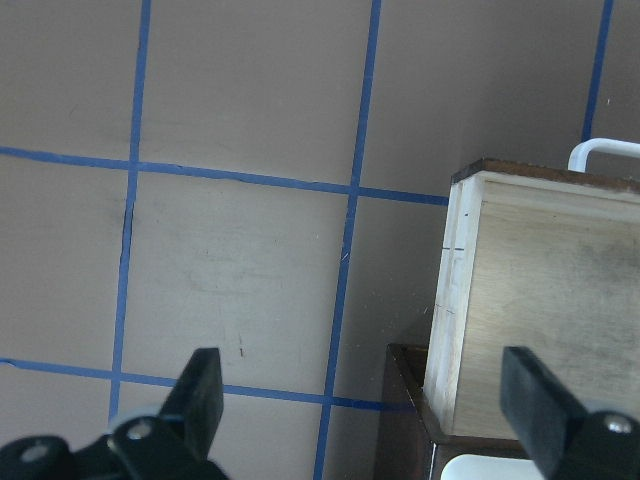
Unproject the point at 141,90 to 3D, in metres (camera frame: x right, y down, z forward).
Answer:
(-0.199, -0.158, 0.497)

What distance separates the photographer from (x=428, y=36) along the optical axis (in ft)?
1.613

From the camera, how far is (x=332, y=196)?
50.7cm

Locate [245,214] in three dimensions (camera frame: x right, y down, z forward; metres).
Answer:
(-0.090, -0.026, 0.509)

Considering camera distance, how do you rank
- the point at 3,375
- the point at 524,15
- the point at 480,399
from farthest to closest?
the point at 3,375, the point at 524,15, the point at 480,399

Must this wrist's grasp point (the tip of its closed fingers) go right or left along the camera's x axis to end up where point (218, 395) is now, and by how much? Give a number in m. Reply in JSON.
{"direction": "left", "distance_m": 0.044}

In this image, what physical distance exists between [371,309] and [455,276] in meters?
0.178

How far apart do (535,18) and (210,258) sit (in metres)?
0.430

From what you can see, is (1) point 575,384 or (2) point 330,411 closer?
(1) point 575,384

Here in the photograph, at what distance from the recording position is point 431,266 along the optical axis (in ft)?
1.683

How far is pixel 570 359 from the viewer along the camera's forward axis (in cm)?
39.1

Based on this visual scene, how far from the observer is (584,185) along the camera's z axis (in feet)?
1.078

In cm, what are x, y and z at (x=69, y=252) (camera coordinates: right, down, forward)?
(-28.4, 1.5, 51.3)

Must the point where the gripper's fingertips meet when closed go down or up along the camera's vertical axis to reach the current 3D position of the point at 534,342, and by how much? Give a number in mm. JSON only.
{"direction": "down", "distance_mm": 48}

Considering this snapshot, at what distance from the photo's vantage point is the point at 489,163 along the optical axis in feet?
1.064

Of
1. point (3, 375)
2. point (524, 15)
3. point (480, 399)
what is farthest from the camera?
point (3, 375)

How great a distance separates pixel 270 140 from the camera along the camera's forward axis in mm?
502

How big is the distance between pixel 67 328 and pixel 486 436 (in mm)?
447

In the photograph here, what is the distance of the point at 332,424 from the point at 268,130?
33.5 cm

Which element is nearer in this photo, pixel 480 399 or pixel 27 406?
pixel 480 399

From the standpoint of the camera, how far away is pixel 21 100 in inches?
19.61

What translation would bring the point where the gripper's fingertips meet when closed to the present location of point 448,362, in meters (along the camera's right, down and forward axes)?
(0.079, 0.055, 0.192)

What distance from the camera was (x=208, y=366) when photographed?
131 mm

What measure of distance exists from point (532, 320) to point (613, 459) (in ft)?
1.075

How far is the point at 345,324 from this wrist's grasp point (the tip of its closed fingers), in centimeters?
36.4

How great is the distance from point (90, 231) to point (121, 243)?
0.036 meters

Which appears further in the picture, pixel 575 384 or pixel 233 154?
pixel 233 154
